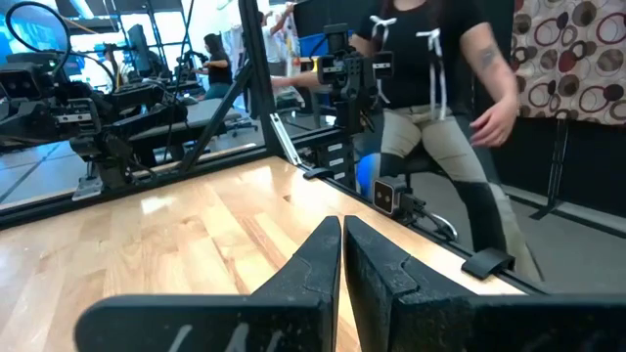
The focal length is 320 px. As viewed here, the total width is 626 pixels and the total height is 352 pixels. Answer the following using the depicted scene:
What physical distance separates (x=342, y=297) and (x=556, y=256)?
161.3 cm

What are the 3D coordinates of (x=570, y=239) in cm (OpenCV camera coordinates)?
(128.8, 30.2, 158.0)

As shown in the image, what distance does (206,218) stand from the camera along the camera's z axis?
0.538m

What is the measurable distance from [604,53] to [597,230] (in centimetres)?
87.1

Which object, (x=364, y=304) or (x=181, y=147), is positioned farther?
(x=181, y=147)

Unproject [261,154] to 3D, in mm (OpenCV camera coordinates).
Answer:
(-138, -65, 815)

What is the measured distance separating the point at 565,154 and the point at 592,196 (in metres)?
0.262

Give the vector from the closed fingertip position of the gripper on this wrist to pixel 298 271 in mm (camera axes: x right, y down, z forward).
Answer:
(-14, 1, -42)

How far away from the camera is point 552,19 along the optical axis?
58.26 inches

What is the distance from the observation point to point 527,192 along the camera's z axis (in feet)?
6.521

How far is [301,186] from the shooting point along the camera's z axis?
61.7 cm

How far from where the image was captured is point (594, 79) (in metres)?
1.440

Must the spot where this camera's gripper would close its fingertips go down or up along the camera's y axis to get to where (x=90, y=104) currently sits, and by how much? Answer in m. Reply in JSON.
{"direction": "up", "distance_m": 0.140}

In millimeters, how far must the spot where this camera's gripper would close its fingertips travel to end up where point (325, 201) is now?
435

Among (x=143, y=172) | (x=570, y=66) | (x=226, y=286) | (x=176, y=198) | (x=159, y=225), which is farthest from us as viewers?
(x=570, y=66)

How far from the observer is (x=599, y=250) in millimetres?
1478

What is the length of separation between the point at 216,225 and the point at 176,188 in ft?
0.787

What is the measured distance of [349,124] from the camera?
90.8 cm

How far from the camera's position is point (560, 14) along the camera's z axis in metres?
1.447

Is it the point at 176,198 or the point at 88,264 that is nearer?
the point at 88,264

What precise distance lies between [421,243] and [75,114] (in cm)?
55.8

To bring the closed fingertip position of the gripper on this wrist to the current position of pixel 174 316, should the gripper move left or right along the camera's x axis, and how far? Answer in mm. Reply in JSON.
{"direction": "left", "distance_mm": 26}

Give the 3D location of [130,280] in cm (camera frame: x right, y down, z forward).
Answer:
(-23.6, 12.9, 40.0)

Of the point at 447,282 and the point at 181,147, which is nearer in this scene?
the point at 447,282

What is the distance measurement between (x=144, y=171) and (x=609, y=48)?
1.868 metres

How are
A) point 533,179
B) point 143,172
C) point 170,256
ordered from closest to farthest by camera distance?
1. point 170,256
2. point 143,172
3. point 533,179

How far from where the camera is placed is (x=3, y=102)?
18.53 inches
